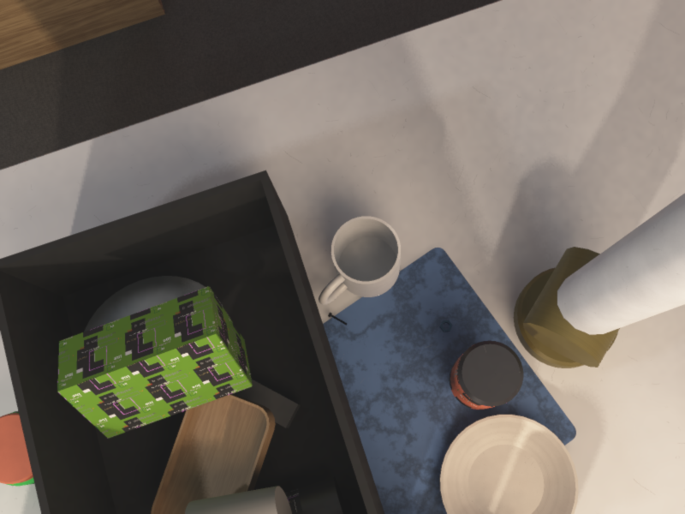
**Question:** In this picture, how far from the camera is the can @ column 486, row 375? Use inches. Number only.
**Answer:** 30.4

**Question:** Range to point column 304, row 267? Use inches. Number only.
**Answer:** 36.4

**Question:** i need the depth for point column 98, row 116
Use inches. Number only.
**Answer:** 74.2

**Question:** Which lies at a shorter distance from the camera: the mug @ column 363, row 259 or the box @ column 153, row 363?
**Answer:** box

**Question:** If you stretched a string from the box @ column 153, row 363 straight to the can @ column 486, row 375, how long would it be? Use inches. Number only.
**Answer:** 12.9

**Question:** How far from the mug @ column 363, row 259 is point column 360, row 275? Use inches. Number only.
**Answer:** 0.8

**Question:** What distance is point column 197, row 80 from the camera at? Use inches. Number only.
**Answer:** 74.4

